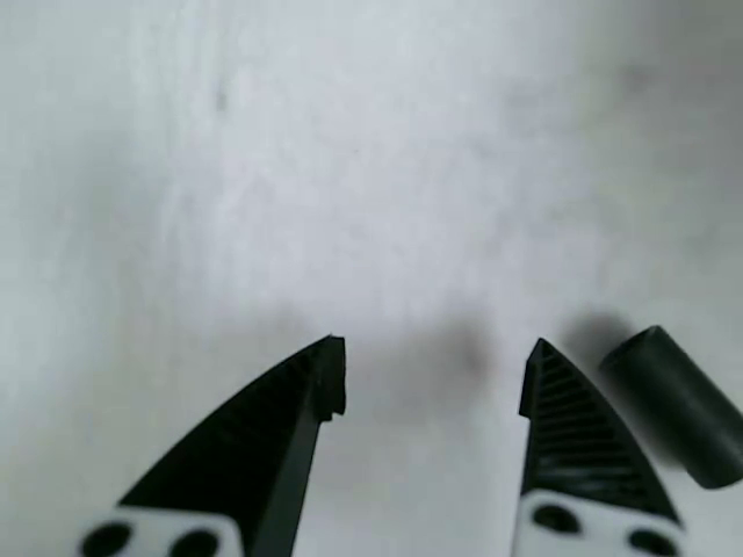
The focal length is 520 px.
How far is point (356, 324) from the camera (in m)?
0.15
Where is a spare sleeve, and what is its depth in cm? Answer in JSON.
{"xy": [680, 400], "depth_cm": 12.4}
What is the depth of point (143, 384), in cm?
15.2
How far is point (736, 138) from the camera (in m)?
0.14
